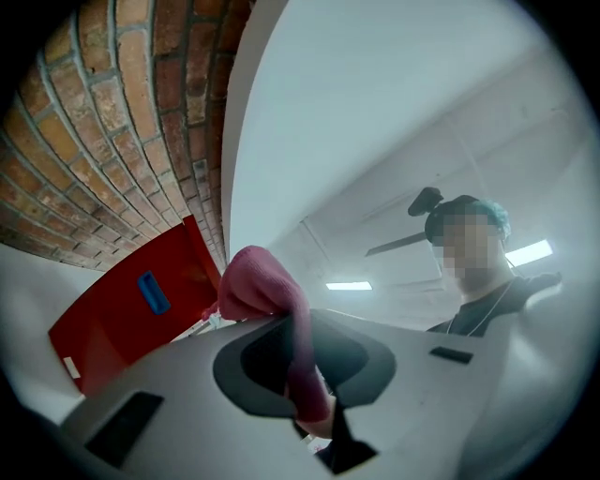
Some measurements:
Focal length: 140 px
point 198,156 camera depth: 34cm.
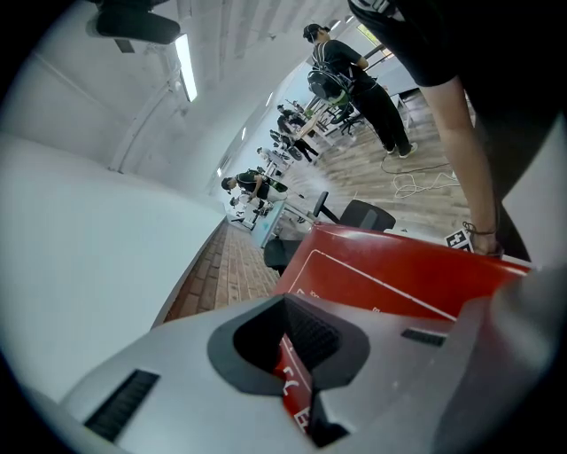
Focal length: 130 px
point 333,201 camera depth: 204cm.
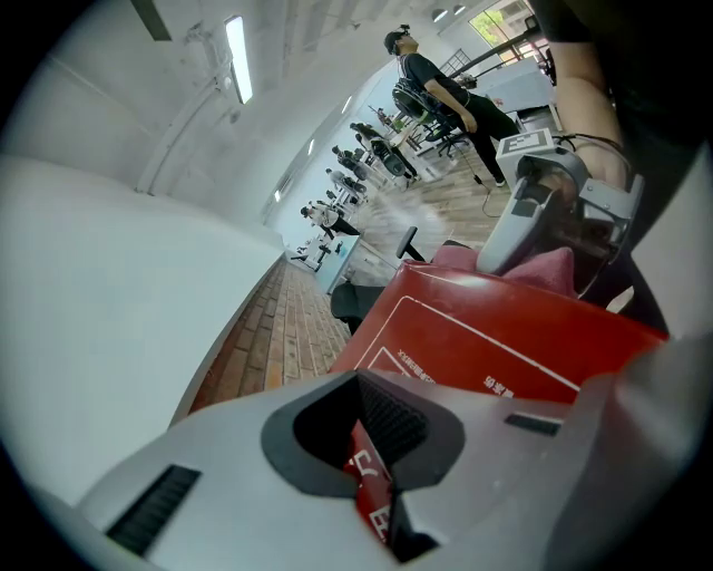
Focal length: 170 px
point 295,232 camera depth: 378cm.
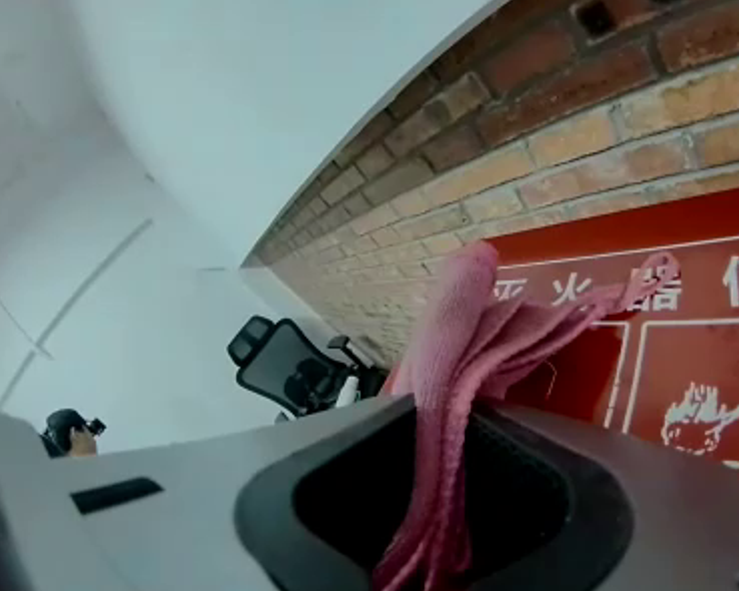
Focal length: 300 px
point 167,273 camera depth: 210cm.
